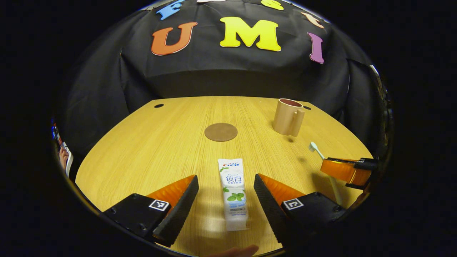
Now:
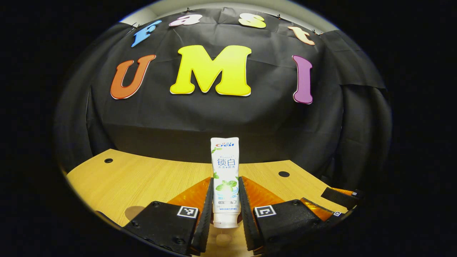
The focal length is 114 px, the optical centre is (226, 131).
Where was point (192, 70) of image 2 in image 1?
[236, 32]
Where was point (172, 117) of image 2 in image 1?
[224, 62]
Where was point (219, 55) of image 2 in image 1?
[255, 25]
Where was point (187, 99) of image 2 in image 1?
[235, 50]
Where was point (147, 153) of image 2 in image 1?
[197, 94]
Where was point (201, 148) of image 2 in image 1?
[246, 84]
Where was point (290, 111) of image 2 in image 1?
[308, 65]
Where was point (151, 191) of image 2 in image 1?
[219, 113]
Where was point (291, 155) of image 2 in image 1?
[310, 99]
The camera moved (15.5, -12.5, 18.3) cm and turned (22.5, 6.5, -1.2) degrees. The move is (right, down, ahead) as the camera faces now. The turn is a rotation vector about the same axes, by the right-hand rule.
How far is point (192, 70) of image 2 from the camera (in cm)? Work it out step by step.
In image 1: (236, 32)
Lens distortion: too large to triangulate
Depth by eye ≈ 41.5 cm
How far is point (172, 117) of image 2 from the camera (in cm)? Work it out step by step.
In image 1: (224, 62)
Lens distortion: too large to triangulate
Depth by eye ≈ 43.2 cm
